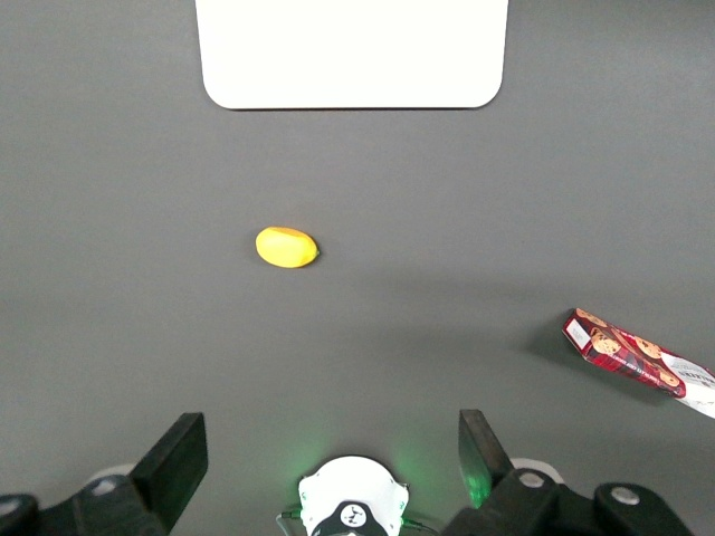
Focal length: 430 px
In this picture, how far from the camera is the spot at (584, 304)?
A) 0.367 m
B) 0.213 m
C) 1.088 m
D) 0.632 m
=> D)
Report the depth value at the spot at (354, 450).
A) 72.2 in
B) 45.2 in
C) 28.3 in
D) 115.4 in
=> C)
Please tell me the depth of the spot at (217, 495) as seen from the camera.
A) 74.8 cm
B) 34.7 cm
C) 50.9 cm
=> A)
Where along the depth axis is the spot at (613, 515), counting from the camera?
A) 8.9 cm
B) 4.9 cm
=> A)
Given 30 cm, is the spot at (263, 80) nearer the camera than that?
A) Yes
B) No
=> B)
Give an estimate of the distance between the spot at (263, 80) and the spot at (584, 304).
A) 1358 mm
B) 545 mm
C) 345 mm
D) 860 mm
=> B)
